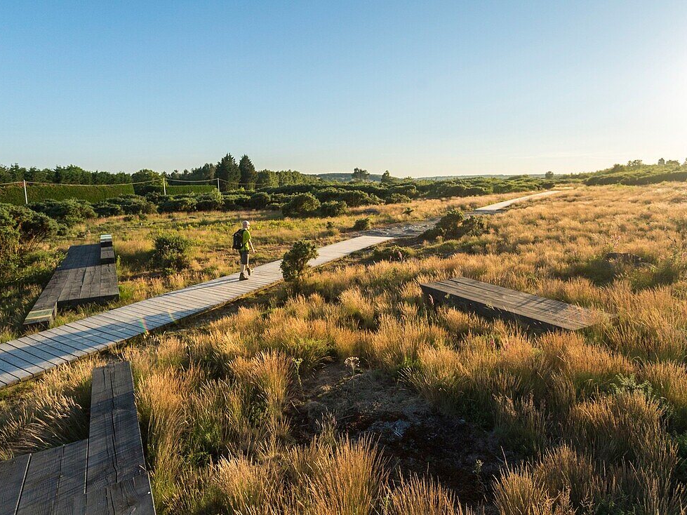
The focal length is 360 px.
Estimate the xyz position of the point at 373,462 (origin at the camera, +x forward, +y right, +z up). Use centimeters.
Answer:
(261, 22, -147)

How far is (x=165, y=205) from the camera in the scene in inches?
1452

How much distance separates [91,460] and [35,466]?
366 millimetres

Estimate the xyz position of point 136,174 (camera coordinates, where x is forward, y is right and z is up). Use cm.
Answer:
(6815, -3883, 1559)

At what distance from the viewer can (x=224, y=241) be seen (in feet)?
55.0

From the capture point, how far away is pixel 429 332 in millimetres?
4899

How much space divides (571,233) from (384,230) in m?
9.02

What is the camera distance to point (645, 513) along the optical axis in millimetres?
1932

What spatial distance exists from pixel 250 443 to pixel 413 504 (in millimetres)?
1465

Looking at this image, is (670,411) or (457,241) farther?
(457,241)

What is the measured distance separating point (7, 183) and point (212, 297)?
51461 millimetres

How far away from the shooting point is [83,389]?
155 inches

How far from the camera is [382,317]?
5.50 meters

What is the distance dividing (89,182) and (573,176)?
303ft

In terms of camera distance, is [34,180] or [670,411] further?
[34,180]

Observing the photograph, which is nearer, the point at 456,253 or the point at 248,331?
the point at 248,331

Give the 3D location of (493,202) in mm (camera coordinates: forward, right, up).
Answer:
(32295, 13332, 4887)

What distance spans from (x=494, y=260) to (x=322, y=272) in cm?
475

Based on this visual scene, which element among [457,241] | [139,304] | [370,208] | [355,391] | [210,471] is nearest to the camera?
[210,471]

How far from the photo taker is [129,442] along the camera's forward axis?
2.67 m

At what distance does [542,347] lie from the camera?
413cm

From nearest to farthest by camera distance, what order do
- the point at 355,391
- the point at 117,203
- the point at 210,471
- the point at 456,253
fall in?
1. the point at 210,471
2. the point at 355,391
3. the point at 456,253
4. the point at 117,203

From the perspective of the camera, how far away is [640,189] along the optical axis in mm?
32012
